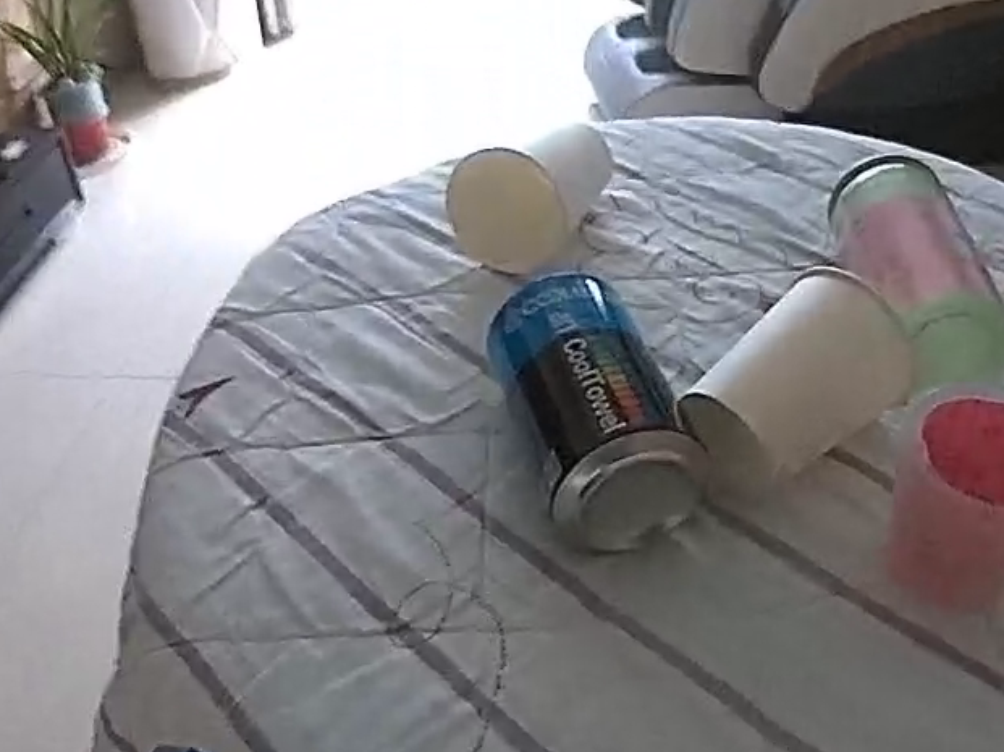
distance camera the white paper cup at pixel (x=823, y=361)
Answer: 40.0 centimetres.
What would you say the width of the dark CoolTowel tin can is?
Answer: Somewhere near 5.4 centimetres.
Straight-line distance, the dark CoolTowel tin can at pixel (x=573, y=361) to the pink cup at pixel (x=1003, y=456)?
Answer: Just about 17.4 centimetres.
